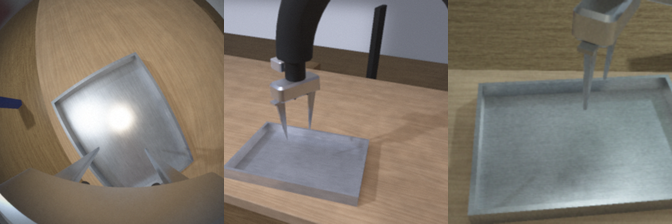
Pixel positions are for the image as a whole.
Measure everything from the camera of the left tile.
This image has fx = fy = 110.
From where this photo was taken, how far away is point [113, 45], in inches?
Roughly 9.5 in.
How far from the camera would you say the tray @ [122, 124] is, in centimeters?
23.4 cm.
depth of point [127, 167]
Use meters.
About 0.231 m.
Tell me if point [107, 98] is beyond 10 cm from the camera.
yes
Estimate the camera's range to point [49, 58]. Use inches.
Estimated at 9.9 in.
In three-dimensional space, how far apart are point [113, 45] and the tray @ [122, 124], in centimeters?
approx 20.4 cm
